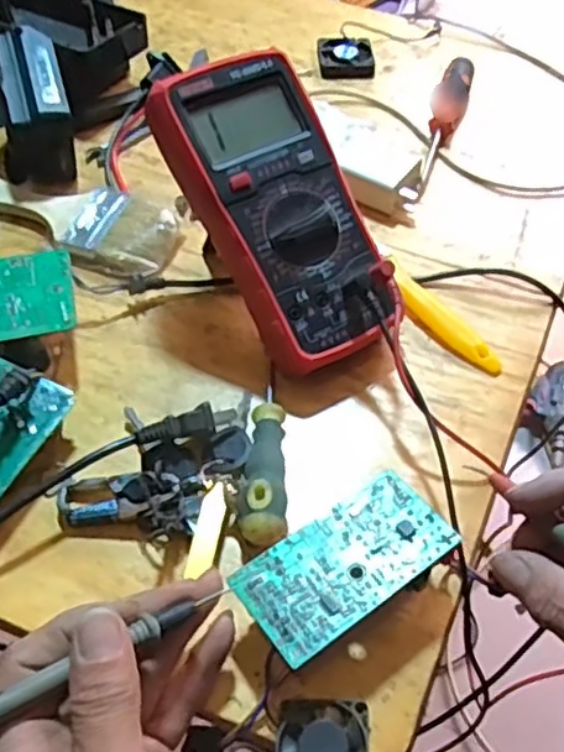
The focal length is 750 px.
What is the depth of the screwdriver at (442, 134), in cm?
62.0
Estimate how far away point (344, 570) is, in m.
0.350
